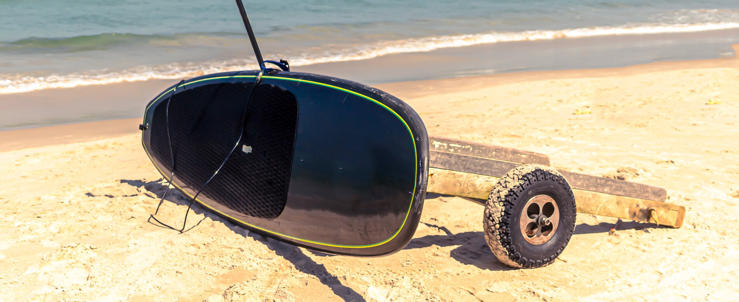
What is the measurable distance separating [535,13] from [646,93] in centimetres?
1137

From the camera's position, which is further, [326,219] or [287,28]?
[287,28]

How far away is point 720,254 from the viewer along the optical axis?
3.29m

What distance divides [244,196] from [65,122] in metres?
4.76

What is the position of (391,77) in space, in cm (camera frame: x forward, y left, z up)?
(967, -42, 140)

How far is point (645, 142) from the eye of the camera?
18.4ft

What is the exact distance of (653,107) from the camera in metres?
7.03

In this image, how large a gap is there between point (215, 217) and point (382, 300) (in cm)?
158

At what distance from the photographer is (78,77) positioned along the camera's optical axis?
30.2 feet

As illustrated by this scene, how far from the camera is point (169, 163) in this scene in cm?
394

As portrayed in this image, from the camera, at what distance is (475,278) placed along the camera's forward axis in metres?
3.03

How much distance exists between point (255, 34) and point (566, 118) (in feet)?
31.2

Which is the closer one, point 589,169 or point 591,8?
point 589,169

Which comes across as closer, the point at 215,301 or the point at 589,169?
the point at 215,301

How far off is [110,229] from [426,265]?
222 centimetres

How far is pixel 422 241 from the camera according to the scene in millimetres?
3498

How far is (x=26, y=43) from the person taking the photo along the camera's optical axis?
11953 mm

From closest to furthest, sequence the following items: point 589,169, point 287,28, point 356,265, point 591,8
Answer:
point 356,265, point 589,169, point 287,28, point 591,8

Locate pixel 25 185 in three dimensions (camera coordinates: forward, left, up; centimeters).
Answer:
(452, 304, -31)

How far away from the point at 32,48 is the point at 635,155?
12.3 metres

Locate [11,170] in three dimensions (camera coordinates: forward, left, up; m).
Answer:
(4.95, 3.47, -0.19)

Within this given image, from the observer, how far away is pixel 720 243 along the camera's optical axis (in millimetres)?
3430

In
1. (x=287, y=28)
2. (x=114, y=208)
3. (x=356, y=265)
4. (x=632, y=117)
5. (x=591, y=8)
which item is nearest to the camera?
(x=356, y=265)
